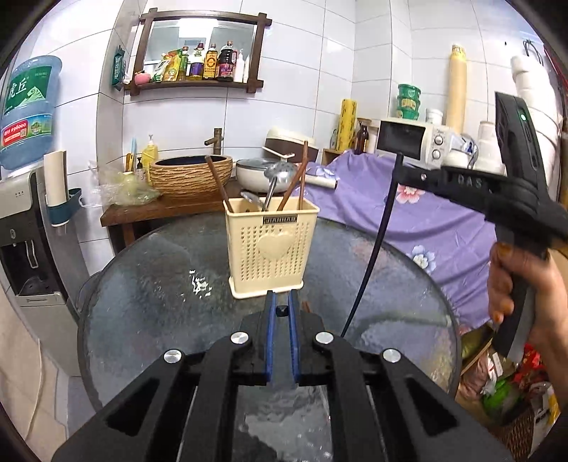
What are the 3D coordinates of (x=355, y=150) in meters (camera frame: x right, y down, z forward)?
(0.440, -0.550, 1.208)

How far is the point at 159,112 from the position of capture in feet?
2.90

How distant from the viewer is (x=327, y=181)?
92.1 centimetres

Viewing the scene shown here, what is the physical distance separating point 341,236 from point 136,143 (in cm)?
112.3

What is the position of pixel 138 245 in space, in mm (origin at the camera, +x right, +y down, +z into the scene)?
(-376, 14, 477)

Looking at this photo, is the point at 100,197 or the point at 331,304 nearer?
the point at 331,304

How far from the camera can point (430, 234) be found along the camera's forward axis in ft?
2.39

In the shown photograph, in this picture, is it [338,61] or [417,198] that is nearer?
[417,198]

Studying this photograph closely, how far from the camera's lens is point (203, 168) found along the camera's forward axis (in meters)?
0.76

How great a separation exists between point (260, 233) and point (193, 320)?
176 millimetres

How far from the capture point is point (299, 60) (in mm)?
1052

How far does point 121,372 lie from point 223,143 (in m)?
1.21

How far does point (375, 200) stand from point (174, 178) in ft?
2.90

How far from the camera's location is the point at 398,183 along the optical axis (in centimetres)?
19.4

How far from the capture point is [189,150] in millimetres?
1063

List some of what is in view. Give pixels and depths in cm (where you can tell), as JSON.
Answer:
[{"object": "spoon", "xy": [252, 197], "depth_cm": 32.7}, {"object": "cream utensil holder", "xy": [271, 248], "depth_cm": 34.0}, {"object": "slotted ladle", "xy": [280, 170], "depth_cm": 36.7}, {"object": "glass worktop", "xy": [149, 302]}, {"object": "black chopstick", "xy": [282, 310]}]

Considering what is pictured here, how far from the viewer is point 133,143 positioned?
863mm

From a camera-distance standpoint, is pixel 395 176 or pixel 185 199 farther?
pixel 185 199
